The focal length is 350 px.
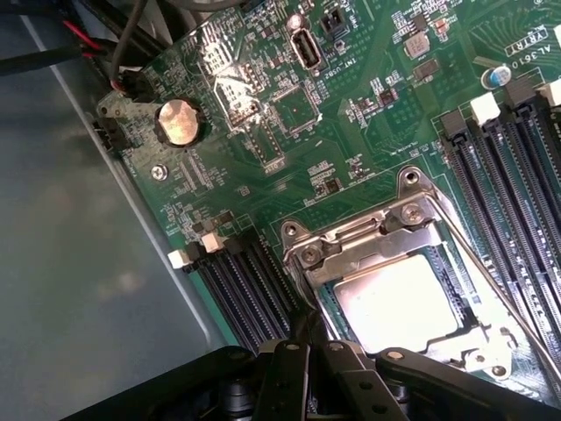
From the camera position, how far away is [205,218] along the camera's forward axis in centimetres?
17.0

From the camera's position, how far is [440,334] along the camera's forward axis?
146 millimetres

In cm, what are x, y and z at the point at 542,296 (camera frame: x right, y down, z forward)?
(10.4, 3.3, 13.5)

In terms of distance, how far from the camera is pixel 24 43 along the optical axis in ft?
0.497

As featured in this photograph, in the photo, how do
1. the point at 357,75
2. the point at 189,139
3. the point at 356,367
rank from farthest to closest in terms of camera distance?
the point at 189,139, the point at 357,75, the point at 356,367

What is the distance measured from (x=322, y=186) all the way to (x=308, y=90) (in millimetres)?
40

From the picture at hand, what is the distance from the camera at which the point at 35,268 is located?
116 mm

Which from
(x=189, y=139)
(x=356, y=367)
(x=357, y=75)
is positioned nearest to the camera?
(x=356, y=367)

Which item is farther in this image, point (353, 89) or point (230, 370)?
point (353, 89)

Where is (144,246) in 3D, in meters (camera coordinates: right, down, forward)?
(-0.066, 0.016, 0.166)

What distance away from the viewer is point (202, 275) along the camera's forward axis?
173mm

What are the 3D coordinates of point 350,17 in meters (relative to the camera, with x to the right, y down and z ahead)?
(0.026, -0.074, 0.129)

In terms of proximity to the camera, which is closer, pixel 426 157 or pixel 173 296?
pixel 426 157

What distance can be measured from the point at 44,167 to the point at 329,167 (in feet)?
0.376

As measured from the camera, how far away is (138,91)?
0.486 ft

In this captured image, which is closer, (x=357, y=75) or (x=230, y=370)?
(x=230, y=370)

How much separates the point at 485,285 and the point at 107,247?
15.9cm

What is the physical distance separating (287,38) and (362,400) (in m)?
0.128

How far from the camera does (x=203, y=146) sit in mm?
159

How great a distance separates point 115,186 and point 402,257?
13.6 cm

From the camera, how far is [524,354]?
145mm

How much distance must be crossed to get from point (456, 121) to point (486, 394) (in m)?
0.080

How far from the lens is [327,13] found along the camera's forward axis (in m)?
0.122
